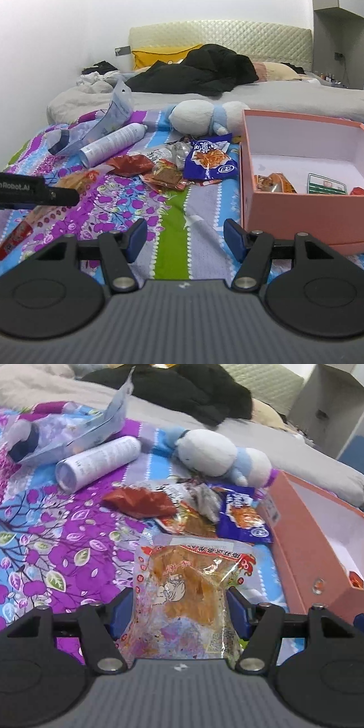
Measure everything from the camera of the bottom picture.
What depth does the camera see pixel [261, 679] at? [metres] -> about 0.054 m
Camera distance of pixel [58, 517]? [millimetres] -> about 319 mm
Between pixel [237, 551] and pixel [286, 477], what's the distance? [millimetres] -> about 352 mm
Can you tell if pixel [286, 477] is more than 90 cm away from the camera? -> no
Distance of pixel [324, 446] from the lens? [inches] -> about 75.0 in
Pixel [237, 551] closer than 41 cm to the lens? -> yes
